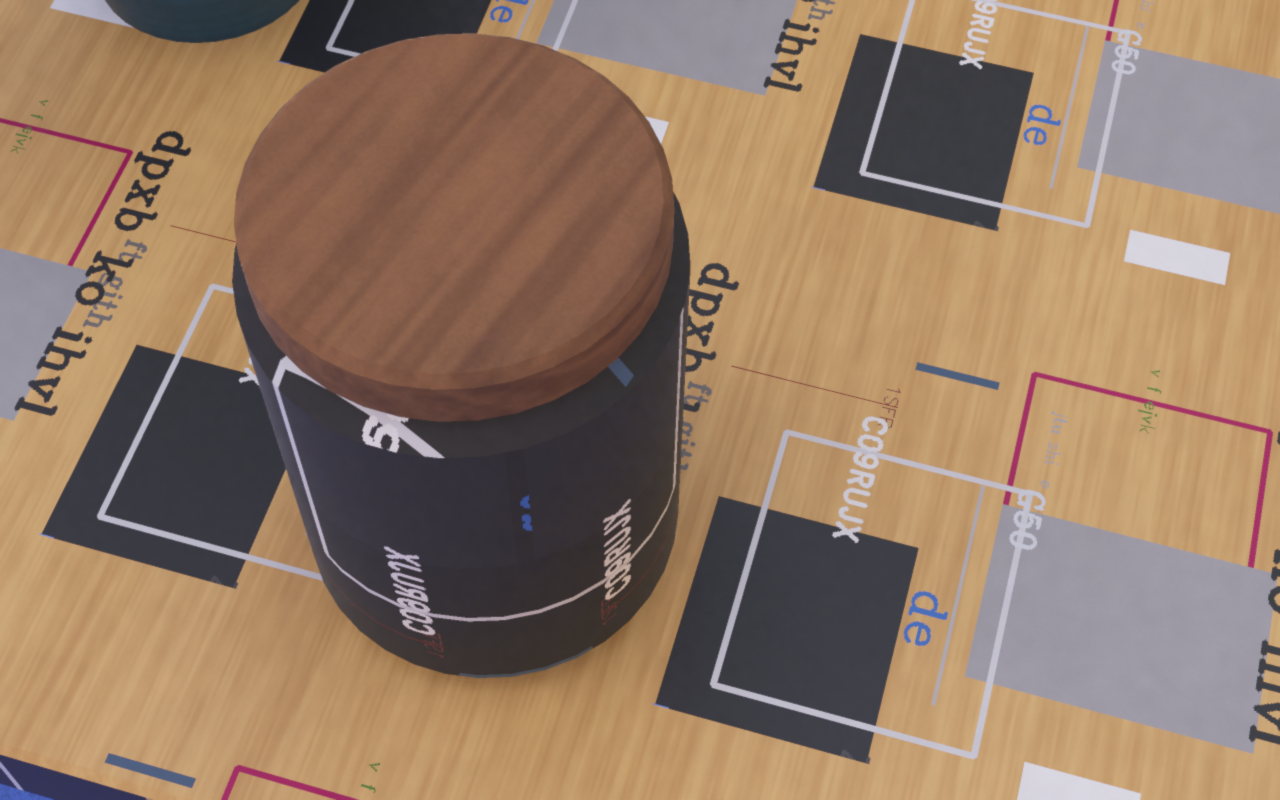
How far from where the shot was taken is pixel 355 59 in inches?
14.33

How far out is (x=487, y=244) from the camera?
0.343 metres

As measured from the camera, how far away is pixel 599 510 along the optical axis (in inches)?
14.95

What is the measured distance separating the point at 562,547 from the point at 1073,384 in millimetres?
159

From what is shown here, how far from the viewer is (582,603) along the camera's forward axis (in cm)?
41.2

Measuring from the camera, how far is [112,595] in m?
0.448

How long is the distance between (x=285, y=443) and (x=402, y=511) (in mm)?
30

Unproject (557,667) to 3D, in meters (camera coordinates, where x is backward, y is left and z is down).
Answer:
(-0.440, 0.019, 0.061)

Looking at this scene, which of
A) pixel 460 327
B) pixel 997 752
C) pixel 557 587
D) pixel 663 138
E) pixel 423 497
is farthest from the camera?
pixel 663 138

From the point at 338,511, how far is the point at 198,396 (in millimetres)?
110

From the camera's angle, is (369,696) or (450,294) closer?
(450,294)

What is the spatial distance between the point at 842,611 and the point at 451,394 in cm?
14.9

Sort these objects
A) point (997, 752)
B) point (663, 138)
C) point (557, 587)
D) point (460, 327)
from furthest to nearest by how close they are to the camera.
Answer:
point (663, 138), point (997, 752), point (557, 587), point (460, 327)

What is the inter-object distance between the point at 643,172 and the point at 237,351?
0.169 meters

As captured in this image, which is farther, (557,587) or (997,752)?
(997,752)

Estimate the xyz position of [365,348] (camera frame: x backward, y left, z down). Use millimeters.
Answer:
(-331, 47, -9)

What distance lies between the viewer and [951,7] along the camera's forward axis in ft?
1.777

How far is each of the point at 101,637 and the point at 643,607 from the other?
0.410 ft

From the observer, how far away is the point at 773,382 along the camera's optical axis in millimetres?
479

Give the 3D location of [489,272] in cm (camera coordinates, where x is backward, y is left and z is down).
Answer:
(-34.0, 2.7, -2.3)

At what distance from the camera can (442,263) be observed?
340mm

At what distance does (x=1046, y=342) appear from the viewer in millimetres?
485

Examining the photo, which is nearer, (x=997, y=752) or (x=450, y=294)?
(x=450, y=294)
